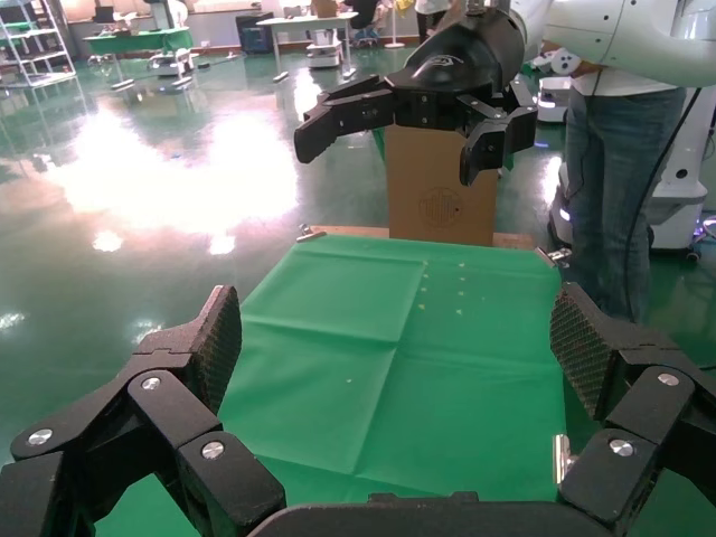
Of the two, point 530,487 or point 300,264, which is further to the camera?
point 300,264

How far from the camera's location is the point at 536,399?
0.725 m

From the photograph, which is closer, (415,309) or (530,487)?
(530,487)

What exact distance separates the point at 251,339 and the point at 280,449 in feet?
0.783

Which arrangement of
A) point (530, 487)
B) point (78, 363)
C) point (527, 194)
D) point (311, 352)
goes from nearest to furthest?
point (530, 487) → point (311, 352) → point (78, 363) → point (527, 194)

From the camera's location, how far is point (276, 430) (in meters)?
0.689

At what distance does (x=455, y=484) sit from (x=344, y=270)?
526 mm

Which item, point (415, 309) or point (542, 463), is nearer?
point (542, 463)

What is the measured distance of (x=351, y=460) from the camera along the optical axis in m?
0.645

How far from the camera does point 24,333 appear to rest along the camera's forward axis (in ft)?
6.491

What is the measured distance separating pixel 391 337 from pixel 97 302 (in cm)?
177.5

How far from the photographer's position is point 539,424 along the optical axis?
27.06 inches

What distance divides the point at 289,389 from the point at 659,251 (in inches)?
79.15

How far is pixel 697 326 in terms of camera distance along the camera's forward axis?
1718mm

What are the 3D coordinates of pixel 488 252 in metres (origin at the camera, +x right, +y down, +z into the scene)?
(0.288, -0.036, 1.073)

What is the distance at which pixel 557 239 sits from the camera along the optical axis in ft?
7.778

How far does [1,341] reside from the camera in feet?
6.382

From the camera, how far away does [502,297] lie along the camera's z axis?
936 millimetres

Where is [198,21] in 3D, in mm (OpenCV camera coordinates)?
(-1951, -3026, 5990)

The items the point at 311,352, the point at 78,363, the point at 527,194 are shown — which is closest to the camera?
the point at 311,352

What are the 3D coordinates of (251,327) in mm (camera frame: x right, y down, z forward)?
(-193, 106, 882)

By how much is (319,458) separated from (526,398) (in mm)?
321

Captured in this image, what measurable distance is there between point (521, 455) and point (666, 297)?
1.571 m
